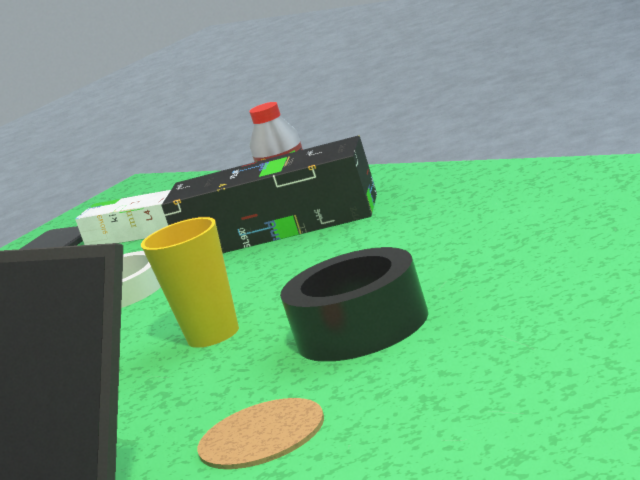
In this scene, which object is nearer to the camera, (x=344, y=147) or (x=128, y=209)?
(x=344, y=147)

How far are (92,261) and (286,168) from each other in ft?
1.648

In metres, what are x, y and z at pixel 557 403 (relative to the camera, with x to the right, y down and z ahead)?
(0.158, 0.108, 1.020)

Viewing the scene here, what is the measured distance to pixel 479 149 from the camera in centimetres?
427.1

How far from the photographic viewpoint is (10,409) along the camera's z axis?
3.531ft

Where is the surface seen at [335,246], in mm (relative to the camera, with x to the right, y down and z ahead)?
(15, 6, 1461)

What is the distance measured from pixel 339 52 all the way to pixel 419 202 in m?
4.628

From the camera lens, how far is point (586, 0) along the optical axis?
18.507ft

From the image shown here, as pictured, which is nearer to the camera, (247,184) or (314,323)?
(314,323)

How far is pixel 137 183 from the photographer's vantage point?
1921 millimetres

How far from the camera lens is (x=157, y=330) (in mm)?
1388

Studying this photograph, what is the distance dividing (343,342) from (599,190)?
0.331 metres

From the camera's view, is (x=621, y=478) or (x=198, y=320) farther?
(x=198, y=320)

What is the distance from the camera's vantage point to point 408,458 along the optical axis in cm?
101.0

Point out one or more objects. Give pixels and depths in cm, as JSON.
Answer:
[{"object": "coaster", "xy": [260, 433], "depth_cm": 110.5}, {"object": "box", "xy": [279, 195], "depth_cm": 151.6}]

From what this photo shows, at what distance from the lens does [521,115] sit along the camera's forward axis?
4466mm

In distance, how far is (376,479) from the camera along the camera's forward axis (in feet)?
3.266

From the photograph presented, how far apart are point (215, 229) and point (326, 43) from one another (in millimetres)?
5101
